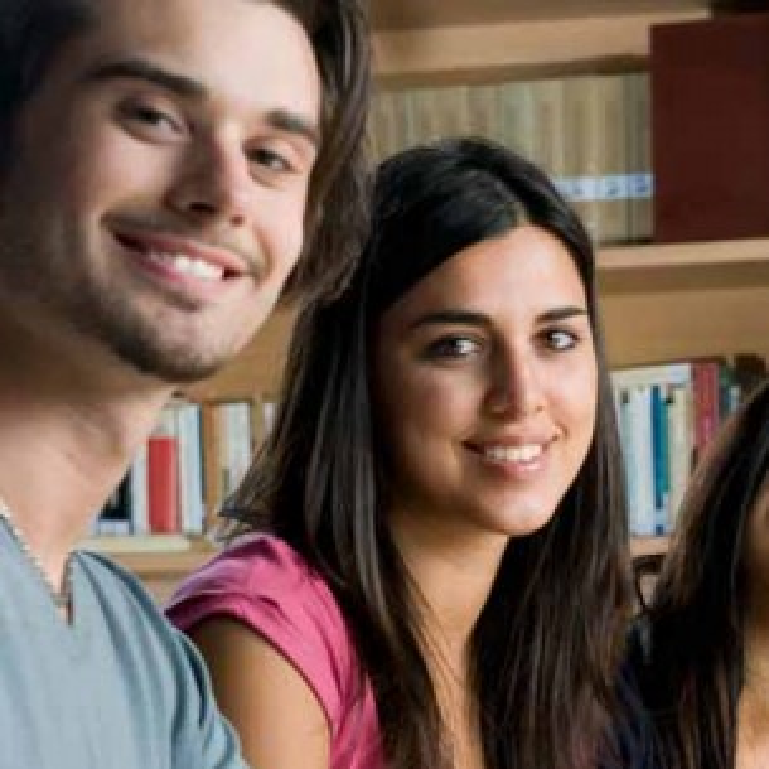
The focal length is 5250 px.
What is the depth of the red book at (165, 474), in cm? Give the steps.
Edge pixels: (165, 415), (168, 535)
Real span ≈ 10.9 cm
Span in pixels = sqrt((168 - 165)^2 + (535 - 415)^2) = 120 px
Depth = focal length * real span / span in pixels = 5250 * 10.9 / 120 = 476.9 cm
